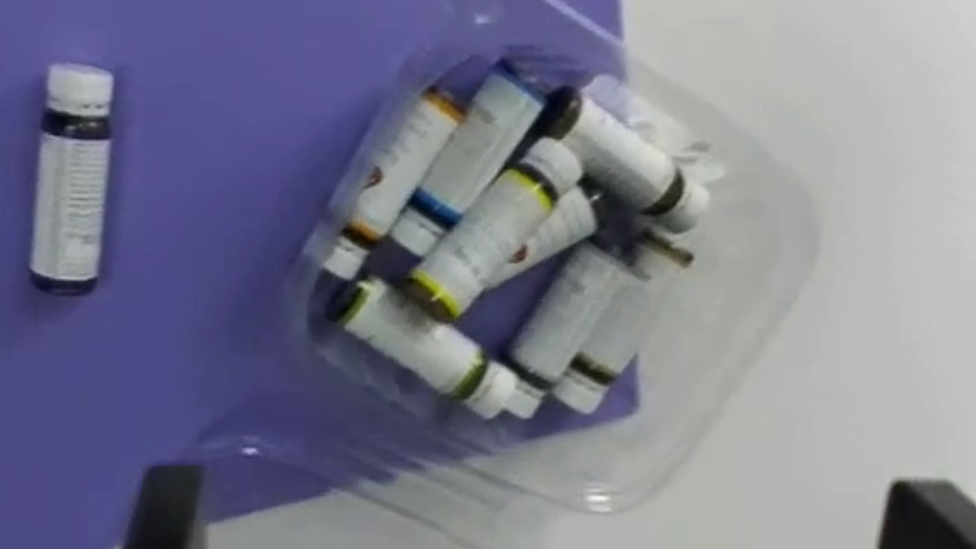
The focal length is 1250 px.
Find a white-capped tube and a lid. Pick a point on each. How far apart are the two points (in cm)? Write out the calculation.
White-capped tube: pixel (370, 312), depth ≈ 47.5 cm
Lid: pixel (81, 84), depth ≈ 42.4 cm
Gap across the image ≈ 12.5 cm
Depth gap = 47.5 - 42.4 = 5.1 cm
Distance = √(gap across the image² + depth gap²) = √(12.5² + 5.1²) = 13.5 cm
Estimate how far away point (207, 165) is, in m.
0.46
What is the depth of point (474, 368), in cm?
48.9
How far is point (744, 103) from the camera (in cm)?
51.3
